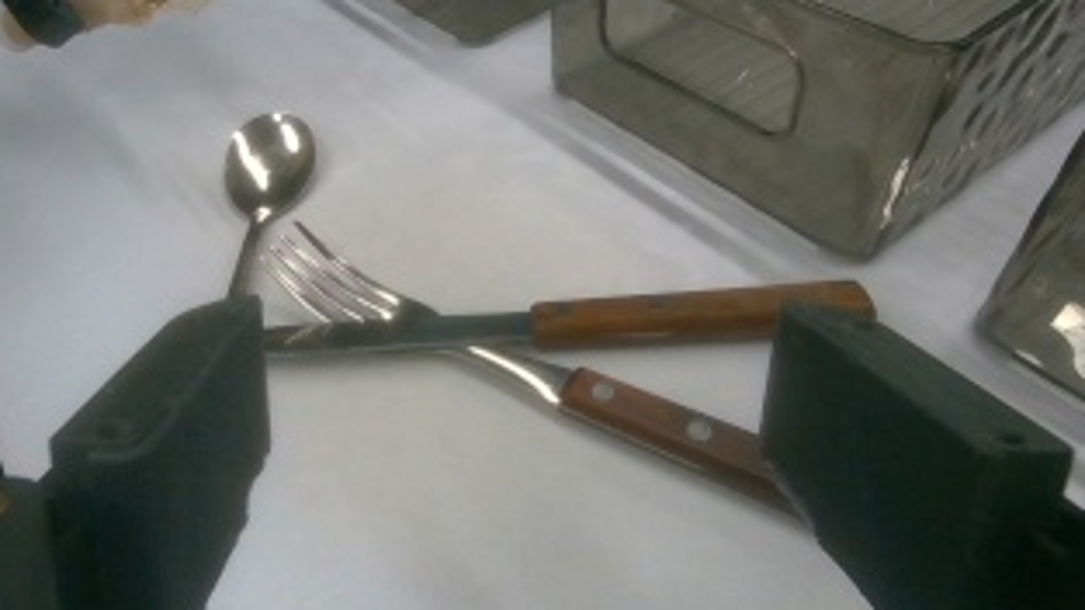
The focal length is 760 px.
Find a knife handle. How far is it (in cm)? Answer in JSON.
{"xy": [726, 313], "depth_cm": 21.7}
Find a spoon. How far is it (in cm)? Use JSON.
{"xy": [272, 150], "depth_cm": 29.5}
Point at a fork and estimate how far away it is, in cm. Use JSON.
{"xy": [337, 292], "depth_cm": 25.3}
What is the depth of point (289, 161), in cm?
29.3
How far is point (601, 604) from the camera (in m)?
0.17
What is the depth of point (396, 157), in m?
0.30
